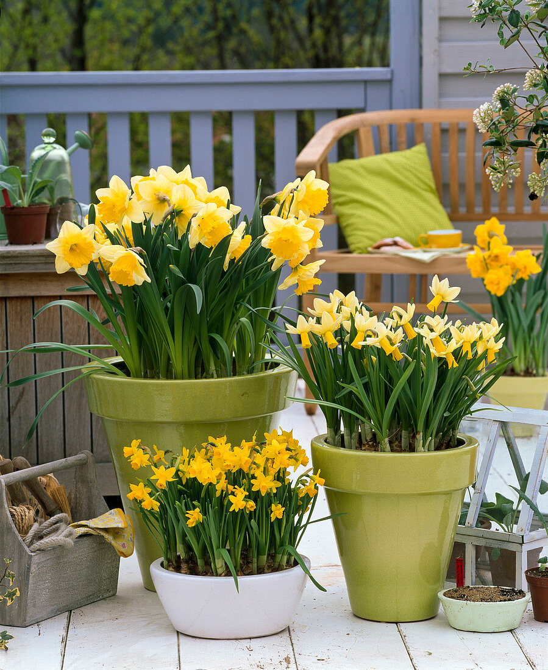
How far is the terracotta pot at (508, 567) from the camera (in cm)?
362.8
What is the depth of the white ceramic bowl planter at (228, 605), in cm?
349.9
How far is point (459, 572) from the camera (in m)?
3.641
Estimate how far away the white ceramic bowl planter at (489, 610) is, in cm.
352.4
